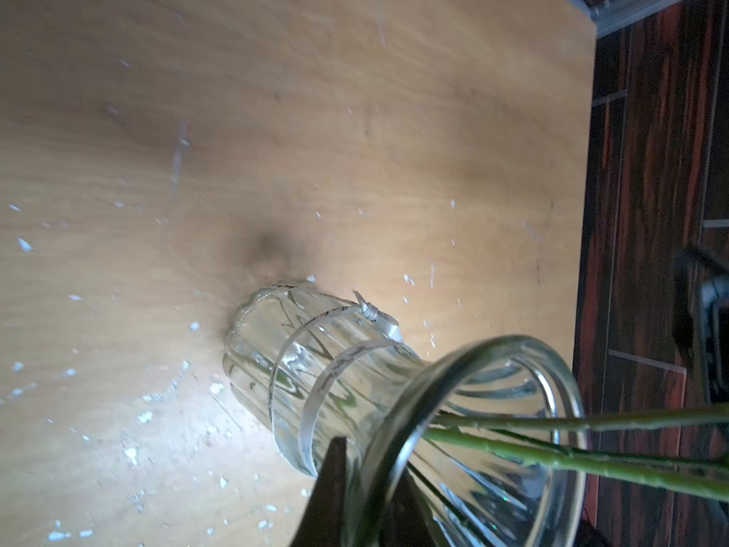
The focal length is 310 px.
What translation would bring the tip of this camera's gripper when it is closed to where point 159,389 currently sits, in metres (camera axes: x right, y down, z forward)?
(-0.154, 0.031, 0.133)

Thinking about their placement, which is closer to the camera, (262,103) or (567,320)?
(262,103)

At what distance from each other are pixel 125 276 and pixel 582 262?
744mm

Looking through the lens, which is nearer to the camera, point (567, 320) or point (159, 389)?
point (159, 389)

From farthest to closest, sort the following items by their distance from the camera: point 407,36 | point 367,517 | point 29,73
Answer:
point 407,36
point 29,73
point 367,517

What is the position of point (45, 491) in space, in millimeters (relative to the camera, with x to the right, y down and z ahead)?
(-212, 135, 195)

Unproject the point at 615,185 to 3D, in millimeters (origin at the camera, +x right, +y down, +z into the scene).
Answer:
(471, -155, 589)

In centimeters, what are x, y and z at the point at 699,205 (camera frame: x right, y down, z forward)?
(53.3, -10.1, 50.3)

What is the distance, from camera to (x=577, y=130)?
56.6 centimetres

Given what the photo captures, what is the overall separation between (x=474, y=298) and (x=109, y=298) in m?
0.405

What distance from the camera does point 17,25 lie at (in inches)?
6.84

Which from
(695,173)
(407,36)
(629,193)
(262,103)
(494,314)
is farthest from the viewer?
(629,193)

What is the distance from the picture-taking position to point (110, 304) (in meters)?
0.207

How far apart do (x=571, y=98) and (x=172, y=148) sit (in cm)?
62.9

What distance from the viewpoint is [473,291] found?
435 mm

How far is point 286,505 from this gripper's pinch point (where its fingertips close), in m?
0.271

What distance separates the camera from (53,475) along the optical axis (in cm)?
19.7

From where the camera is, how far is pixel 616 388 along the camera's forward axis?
0.596 m

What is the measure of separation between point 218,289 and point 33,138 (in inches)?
5.38

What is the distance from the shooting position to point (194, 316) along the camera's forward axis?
0.237 metres

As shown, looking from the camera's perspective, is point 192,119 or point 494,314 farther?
point 494,314

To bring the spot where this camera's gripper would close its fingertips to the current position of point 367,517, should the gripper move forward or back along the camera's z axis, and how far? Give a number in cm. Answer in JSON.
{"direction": "back", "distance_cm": 2.6}

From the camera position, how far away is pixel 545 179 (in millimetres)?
519

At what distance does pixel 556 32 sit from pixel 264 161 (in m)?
0.533

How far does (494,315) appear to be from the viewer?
1.541 ft

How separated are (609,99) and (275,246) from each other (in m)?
0.693

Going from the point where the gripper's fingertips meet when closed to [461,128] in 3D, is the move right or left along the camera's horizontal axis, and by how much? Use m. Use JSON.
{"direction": "right", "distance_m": 0.126}
